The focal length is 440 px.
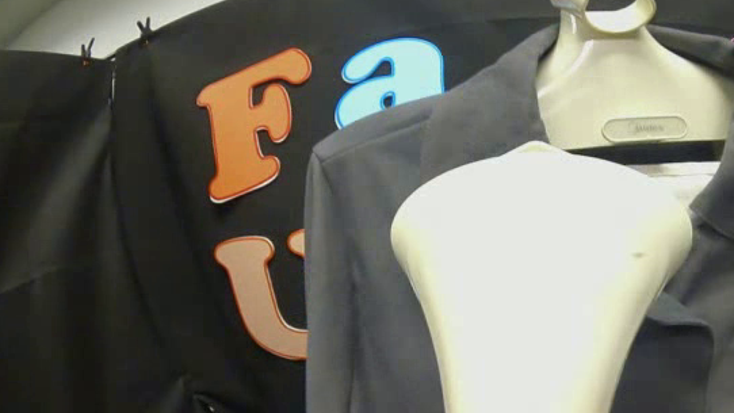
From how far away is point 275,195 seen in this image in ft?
3.19

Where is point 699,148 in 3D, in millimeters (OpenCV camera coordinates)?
(181, -49, 195)

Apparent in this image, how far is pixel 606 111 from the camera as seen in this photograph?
218 millimetres

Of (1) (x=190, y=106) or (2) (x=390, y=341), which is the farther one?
(1) (x=190, y=106)

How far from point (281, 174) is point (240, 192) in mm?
115

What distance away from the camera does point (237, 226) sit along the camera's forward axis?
1005 mm

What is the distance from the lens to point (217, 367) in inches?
42.59

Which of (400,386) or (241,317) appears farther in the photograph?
(241,317)

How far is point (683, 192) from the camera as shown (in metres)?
0.19

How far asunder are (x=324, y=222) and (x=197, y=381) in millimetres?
1094

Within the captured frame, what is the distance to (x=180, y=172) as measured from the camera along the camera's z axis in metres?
1.03

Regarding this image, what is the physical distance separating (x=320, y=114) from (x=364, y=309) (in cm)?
76.6

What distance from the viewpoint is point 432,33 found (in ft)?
2.88

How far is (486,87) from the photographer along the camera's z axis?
0.768 feet

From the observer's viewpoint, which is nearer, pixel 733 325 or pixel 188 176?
pixel 733 325

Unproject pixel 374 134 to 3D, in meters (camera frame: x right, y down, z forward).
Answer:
(0.002, -0.051, 0.270)

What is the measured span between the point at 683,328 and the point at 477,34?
0.84 metres

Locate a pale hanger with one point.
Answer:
(623,87)
